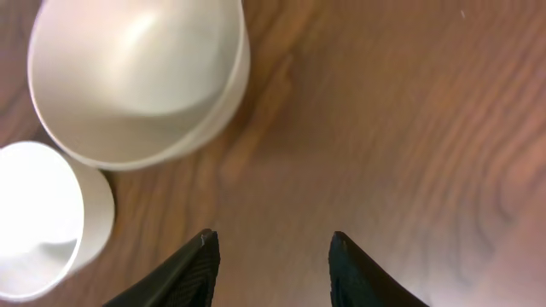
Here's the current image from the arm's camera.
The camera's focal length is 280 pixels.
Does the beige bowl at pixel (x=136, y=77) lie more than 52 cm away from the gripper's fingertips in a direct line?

No.

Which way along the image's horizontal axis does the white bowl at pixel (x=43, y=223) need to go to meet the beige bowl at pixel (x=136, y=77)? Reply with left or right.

Right.

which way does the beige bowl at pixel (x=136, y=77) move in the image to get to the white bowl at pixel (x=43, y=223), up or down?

Down.

